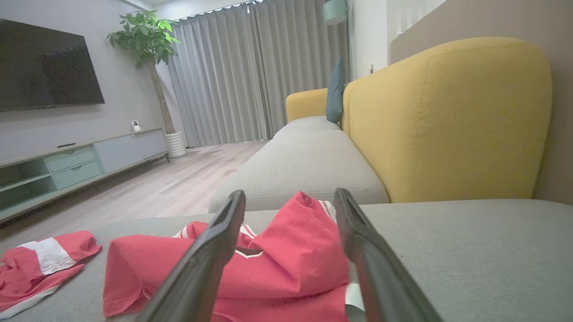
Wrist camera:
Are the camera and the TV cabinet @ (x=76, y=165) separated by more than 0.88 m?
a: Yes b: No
a
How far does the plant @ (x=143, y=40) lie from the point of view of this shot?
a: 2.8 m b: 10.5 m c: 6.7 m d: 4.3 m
a
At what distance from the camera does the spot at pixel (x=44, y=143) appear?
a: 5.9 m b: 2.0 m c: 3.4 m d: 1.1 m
b
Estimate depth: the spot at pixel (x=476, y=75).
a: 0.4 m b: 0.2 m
a
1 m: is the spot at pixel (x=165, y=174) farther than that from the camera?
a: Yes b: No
a
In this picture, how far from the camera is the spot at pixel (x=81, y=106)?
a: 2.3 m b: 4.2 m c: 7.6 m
a
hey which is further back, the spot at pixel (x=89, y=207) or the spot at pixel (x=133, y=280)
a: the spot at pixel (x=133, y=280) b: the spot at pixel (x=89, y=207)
b
